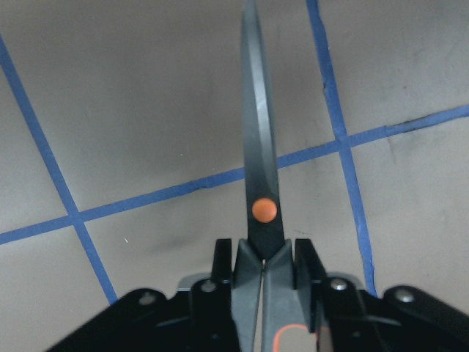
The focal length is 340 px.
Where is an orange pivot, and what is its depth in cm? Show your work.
Pixel: (264, 207)
Edge pixels: (252, 210), (276, 210)
Size in the image = 276 − 252 = 24 px
Physical size ≈ 1.0 cm
Distance = focal length × physical size ÷ size in the image = 340 × 1.0 ÷ 24 = 14.2 cm
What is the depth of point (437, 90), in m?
0.273
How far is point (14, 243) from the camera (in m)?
0.297
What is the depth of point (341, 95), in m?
0.273
